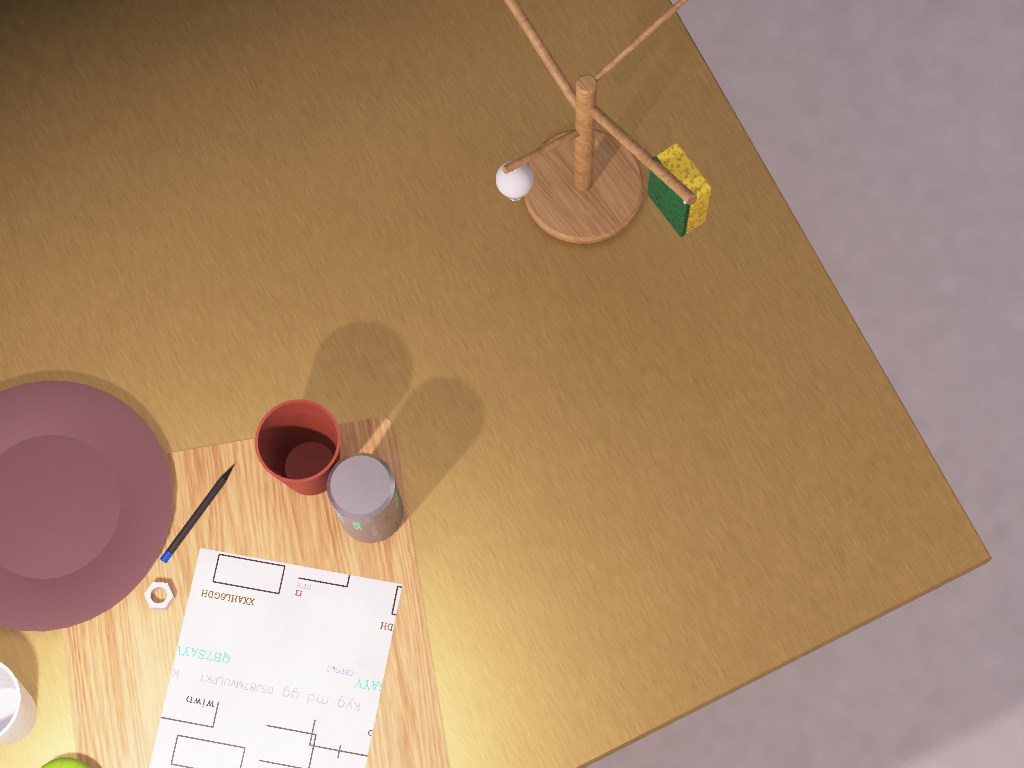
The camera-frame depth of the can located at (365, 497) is 1.91 metres.
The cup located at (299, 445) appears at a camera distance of 2.05 metres.
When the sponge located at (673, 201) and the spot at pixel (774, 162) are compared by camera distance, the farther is the spot at pixel (774, 162).
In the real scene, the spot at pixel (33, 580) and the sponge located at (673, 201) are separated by 0.75 metres, point to point.
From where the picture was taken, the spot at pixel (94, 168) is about 2.15 metres away.
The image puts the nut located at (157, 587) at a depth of 2.00 metres.
